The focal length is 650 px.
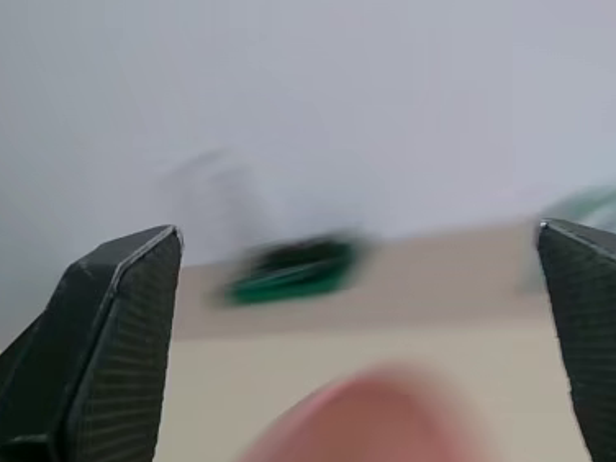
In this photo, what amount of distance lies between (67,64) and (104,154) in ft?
0.405

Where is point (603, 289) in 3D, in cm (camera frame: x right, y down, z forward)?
(3.7, 0.7, 8.1)

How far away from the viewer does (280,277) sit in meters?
0.742

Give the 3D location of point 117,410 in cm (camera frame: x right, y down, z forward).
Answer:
(-2.0, 1.9, 6.9)

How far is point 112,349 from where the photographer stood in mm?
68

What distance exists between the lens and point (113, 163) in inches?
33.67

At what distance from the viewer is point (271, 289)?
0.738m

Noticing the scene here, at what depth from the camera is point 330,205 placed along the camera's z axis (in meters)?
0.759

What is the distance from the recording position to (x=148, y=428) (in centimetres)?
8.1

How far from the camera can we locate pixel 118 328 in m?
0.070

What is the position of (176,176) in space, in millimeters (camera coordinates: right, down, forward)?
(-169, -71, 827)

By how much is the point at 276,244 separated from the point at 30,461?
29.68 inches

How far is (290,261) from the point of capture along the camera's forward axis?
77.2 centimetres

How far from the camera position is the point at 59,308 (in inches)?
2.71
